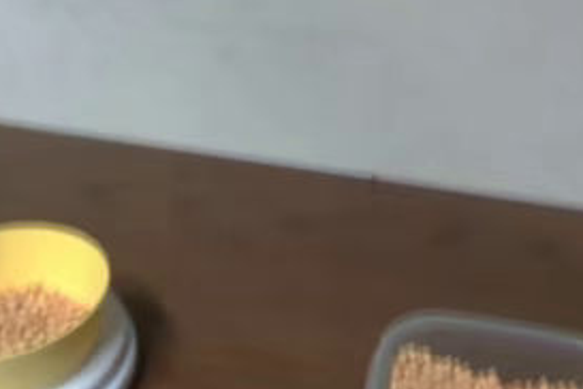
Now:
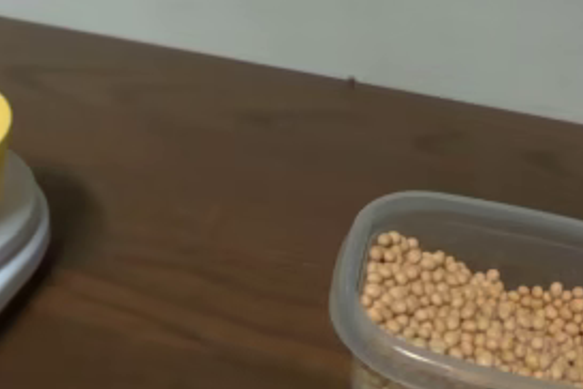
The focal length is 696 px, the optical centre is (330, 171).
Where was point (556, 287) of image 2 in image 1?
[544, 388]
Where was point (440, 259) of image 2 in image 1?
[449, 370]
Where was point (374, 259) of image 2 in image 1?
[396, 377]
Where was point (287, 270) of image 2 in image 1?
[327, 371]
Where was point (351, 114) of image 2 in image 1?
[374, 213]
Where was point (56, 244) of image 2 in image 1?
[142, 359]
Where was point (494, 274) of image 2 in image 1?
[493, 379]
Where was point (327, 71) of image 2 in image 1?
[352, 171]
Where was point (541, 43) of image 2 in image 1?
[538, 143]
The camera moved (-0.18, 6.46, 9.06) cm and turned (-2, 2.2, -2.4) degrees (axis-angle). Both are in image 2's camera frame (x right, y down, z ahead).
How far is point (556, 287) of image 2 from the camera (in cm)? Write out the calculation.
In image 1: (544, 388)
Lens distortion: small
Corrected for the turn = (544, 388) rotated by (2, -2.2, 2.4) degrees = (505, 367)
Shift in y = 367 - 287 = 80 px
Pixels from centre = 367 - 171 = 196 px
Depth = (focal length * move down - pixels from centre * move ahead) / shift = (696 * 6.46 - 196 * 9.06) / 80 = (4496.16 - 1775.76) / 80 = 2720.4 / 80 = 34.0 cm
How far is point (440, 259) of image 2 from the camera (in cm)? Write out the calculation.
In image 1: (449, 370)
Lens distortion: small
Corrected for the turn = (449, 370) rotated by (2, -2.2, 2.4) degrees = (413, 347)
Shift in y = 347 - 259 = 88 px
Pixels from centre = 347 - 171 = 176 px
Depth = (focal length * move down - pixels from centre * move ahead) / shift = (696 * 6.46 - 176 * 9.06) / 88 = (4496.16 - 1594.56) / 88 = 2901.6 / 88 = 33.0 cm
